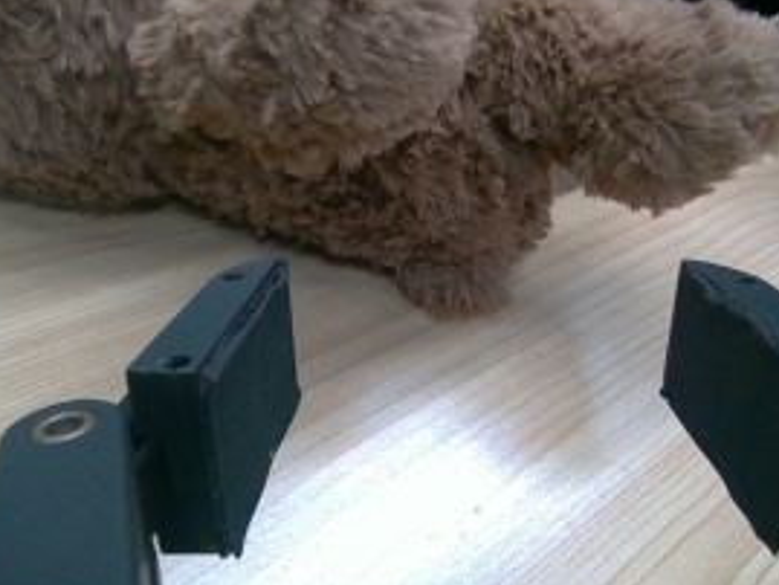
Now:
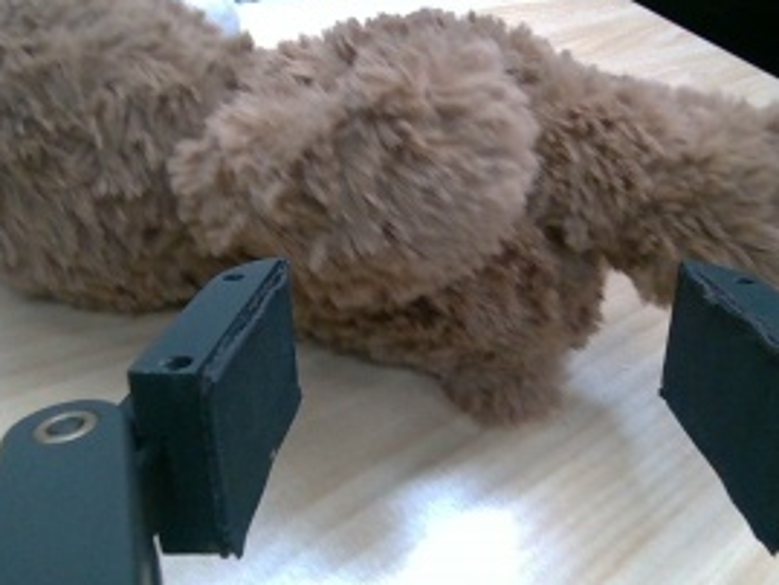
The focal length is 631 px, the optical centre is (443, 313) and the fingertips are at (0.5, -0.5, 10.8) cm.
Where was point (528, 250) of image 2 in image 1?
[474, 134]
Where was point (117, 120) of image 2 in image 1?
out of view
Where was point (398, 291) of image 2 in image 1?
[346, 151]
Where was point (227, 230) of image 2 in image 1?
[184, 96]
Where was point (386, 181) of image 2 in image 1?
[331, 30]
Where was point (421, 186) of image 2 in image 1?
[364, 35]
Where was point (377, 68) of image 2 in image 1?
out of view
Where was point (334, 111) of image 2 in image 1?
out of view
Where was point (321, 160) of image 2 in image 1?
[272, 14]
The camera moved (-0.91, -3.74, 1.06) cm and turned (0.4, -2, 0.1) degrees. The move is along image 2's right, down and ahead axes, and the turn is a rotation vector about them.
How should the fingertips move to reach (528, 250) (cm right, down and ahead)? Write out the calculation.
In image 1: (474, 134)
Lens distortion: small
Corrected for the turn = (474, 134) rotated by (-0.4, 2, -0.1) degrees = (496, 138)
Parallax in y = 138 - 250 = -112 px
Pixels from centre = 138 - 313 = -175 px
Depth = (focal length · move down - pixels from centre · move ahead) / parallax = (631 · (-3.74) - (-175) · 1.06) / (-112) = (-2359.94 - (-185.5)) / (-112) = -2174.44 / (-112) = 19.4 cm
Right of the camera = (x - centre x) · depth / focal length = (528 - 443) · 19.4 / 631 = 2.6 cm
Down from the camera = (y - centre y) · depth / focal length = (250 - 313) · 19.4 / 631 = -1.9 cm
Offset = (right, down, depth) - fingertips = (2.6, -1.9, 19.4) - (0.5, -0.5, 10.8) = (2.1, -1.4, 8.6) cm
Between the fingers? no
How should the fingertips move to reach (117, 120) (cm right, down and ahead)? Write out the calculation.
In image 1: out of view, so can't triangulate
Depth ≈ 17.8 cm
Right of the camera = (x - centre x) · depth / focal length = (117 - 443) · 17.8 / 631 = -9.2 cm
Down from the camera = (y - centre y) · depth / focal length = (120 - 313) · 17.8 / 631 = -5.4 cm
Offset = (right, down, depth) - fingertips = (-9.2, -5.4, 17.8) - (0.5, -0.5, 10.8) = (-9.7, -4.9, 7.0) cm
Between the fingers? no
